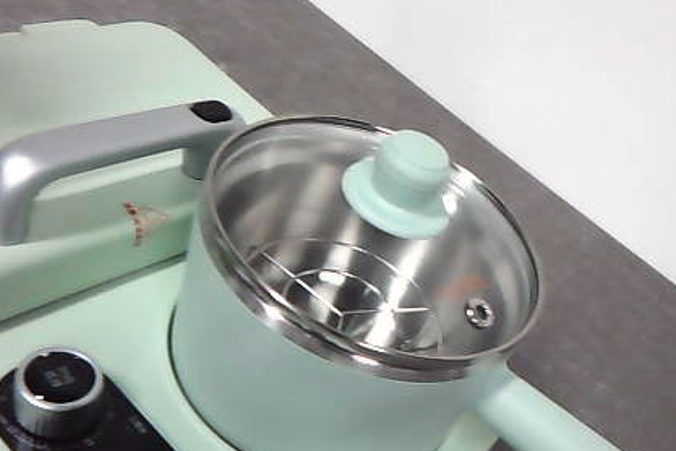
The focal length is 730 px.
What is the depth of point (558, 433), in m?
0.321
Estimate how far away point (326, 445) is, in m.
0.313
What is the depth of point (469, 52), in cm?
74.0
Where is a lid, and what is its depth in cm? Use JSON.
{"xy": [385, 258], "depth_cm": 35.8}
